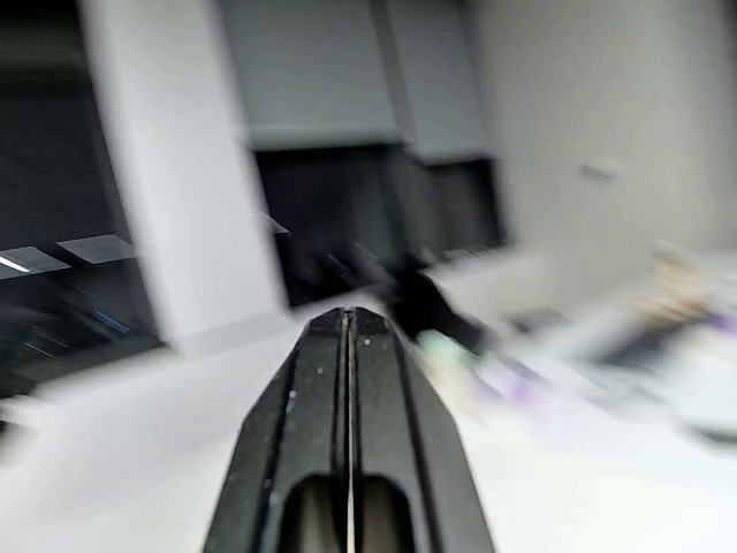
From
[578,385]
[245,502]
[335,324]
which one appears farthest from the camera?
[578,385]

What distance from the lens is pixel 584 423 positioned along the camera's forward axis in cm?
56.2

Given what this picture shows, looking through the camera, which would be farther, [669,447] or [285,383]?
[669,447]

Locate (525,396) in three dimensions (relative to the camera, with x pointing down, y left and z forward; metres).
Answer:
(0.195, -0.329, 0.683)

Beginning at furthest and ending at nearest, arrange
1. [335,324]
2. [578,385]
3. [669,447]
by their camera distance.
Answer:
[578,385], [669,447], [335,324]

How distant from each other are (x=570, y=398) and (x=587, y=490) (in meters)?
0.239

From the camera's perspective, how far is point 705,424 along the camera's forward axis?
490 millimetres

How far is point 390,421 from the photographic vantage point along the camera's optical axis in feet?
0.199

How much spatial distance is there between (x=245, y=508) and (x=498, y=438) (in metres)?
0.616

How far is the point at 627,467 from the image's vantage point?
0.453 m

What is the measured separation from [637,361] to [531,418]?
0.967 feet

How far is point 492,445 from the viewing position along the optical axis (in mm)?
565

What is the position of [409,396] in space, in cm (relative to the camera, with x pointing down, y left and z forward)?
(1.8, -1.0, 6.4)

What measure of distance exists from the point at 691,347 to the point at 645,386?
0.649 ft

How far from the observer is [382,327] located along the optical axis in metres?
0.079

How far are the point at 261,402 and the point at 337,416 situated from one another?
0.048 ft

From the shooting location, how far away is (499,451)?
0.548m

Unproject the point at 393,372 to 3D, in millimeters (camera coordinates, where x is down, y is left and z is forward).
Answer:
(15, -7, 68)

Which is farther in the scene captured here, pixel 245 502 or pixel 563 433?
pixel 563 433

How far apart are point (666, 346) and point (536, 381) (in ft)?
0.952

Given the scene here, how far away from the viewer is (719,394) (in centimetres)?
54.6

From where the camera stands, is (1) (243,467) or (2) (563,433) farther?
(2) (563,433)

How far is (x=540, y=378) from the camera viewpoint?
2.433 feet
